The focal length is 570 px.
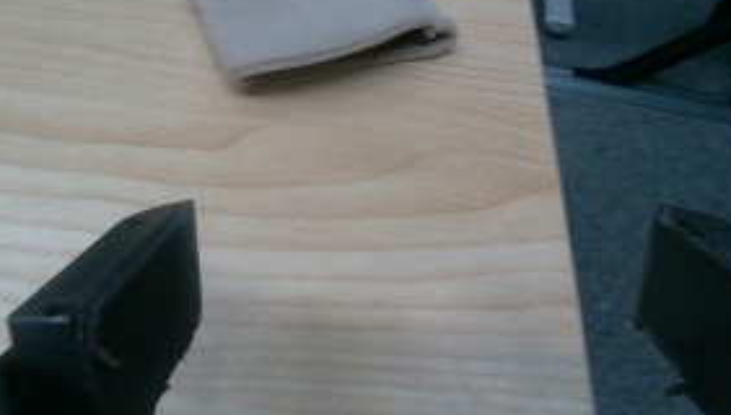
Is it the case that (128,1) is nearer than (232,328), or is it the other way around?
(232,328)

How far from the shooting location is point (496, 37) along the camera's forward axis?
21.9cm

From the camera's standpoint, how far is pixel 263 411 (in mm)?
116

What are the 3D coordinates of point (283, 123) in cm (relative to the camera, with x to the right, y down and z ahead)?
(-2.5, -2.6, 17.6)

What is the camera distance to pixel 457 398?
4.77 inches

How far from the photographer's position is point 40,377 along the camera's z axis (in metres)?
0.062

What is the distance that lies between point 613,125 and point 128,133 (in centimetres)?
118.1

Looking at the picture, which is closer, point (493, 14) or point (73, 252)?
point (73, 252)

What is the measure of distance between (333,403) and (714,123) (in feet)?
4.456

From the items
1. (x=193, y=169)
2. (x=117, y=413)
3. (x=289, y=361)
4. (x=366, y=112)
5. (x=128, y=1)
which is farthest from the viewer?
(x=128, y=1)

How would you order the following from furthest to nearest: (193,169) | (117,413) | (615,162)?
1. (615,162)
2. (193,169)
3. (117,413)

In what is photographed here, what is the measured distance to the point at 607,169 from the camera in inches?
43.11

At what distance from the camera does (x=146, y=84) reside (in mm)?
183

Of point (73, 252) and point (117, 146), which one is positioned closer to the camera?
point (73, 252)

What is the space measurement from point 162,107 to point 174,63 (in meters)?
0.024

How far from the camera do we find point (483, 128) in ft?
0.597

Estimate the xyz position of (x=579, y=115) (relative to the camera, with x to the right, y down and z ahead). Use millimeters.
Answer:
(451, -194, 1190)

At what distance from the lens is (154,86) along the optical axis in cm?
18.3

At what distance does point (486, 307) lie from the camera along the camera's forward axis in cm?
13.7

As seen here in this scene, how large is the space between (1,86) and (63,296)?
0.146m

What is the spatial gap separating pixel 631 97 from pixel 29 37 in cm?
128.7

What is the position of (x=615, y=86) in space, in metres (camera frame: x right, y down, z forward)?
(0.564, -0.272, 1.270)

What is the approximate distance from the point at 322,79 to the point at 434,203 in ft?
0.209
